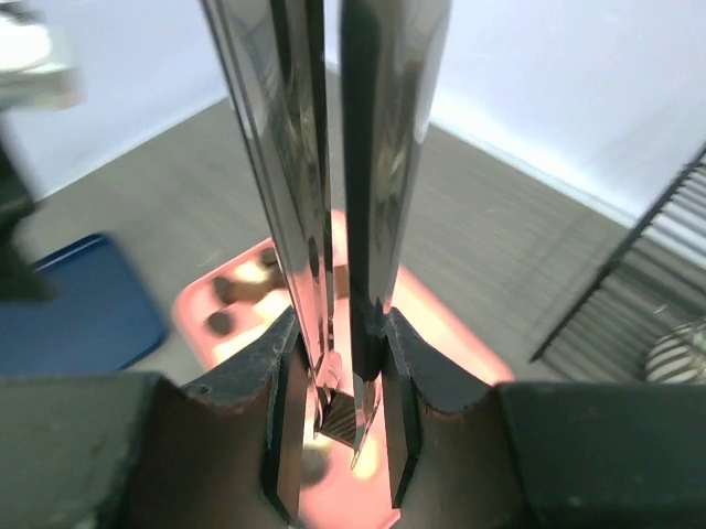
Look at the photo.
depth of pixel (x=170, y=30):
0.627 meters.
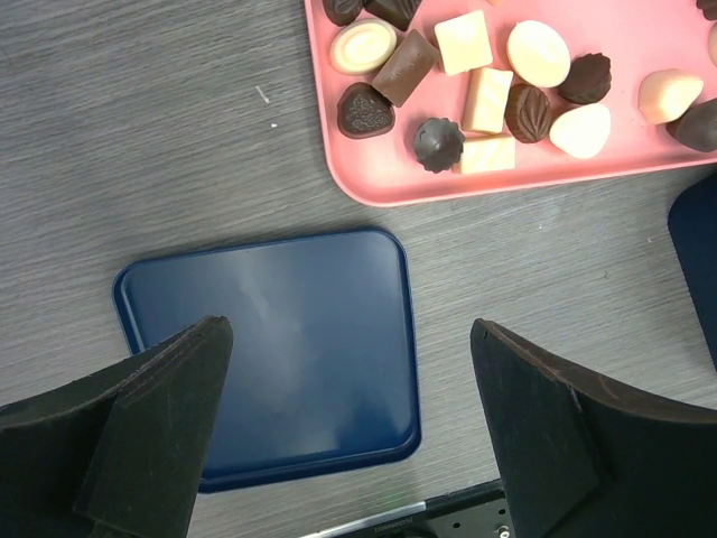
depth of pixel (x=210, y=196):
0.266 meters.
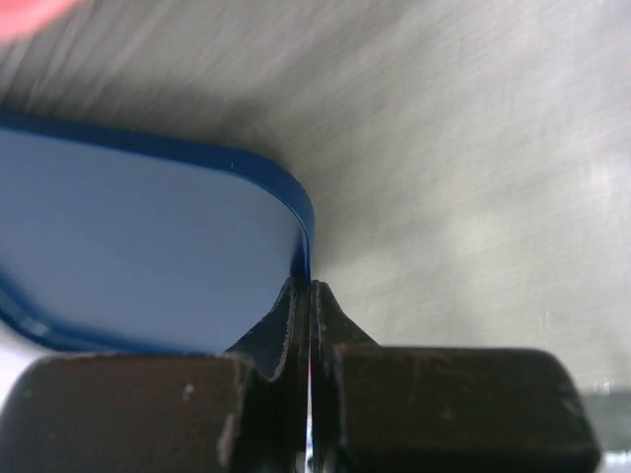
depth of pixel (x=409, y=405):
0.031 meters.
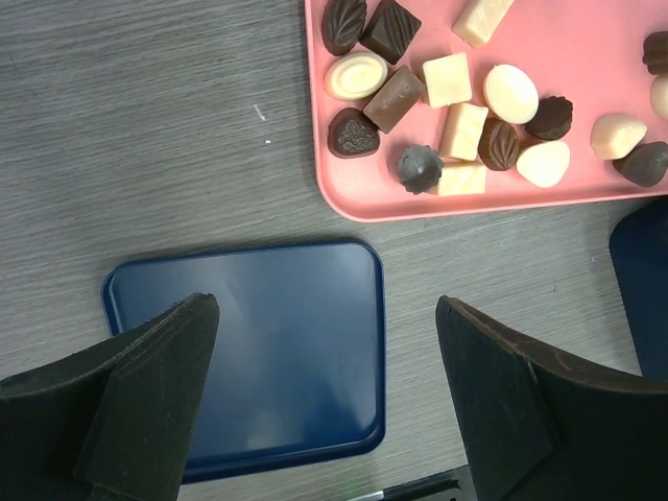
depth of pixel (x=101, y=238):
0.258 meters.
